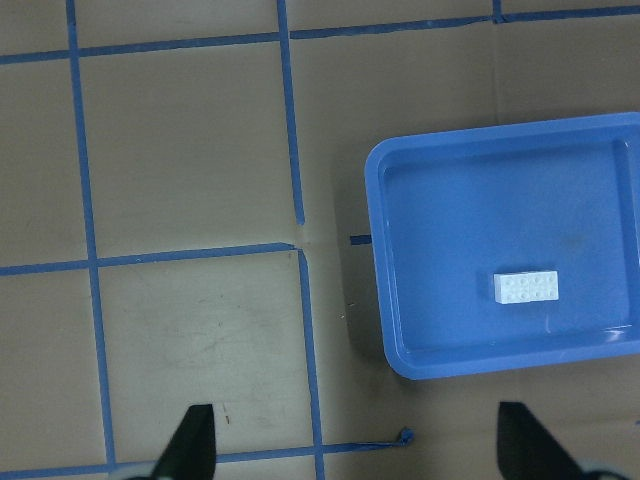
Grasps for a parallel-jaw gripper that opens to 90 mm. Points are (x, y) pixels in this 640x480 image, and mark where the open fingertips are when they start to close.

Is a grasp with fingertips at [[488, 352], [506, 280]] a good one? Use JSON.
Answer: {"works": false, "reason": "finger_hits_object"}

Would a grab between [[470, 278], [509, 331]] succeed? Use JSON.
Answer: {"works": false, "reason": "slips"}

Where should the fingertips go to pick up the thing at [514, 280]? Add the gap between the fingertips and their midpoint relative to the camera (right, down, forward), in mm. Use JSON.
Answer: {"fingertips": [[521, 261], [525, 308]], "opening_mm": 54, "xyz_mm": [231, 50, 534]}

